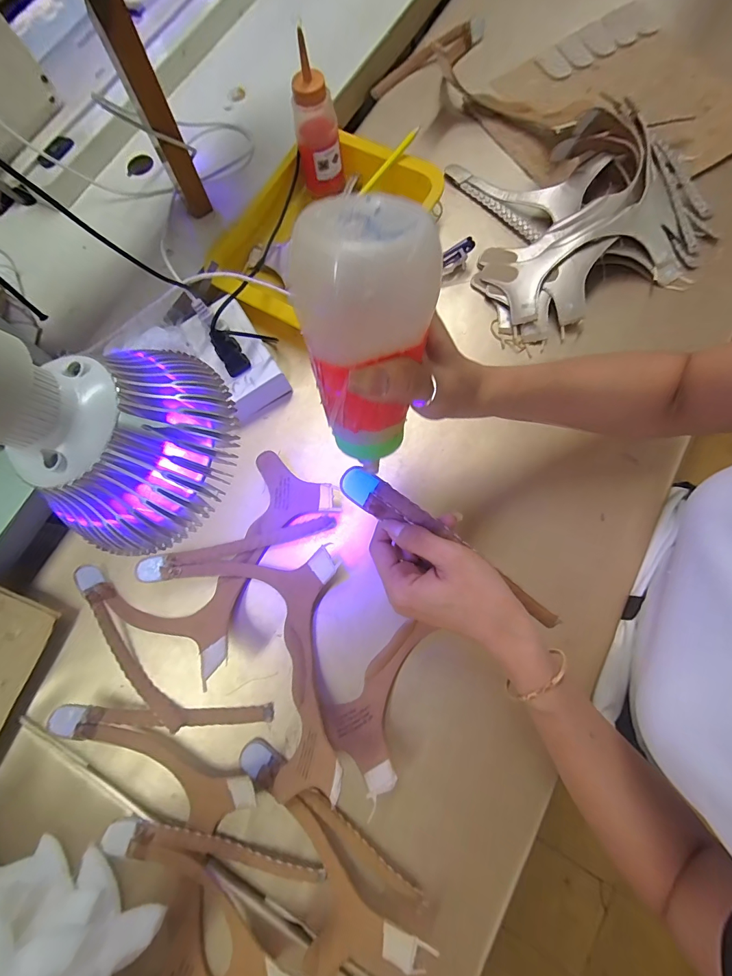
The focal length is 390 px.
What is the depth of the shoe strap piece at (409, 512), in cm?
29.3
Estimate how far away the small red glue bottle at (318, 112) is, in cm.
43.5
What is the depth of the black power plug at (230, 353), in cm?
39.6
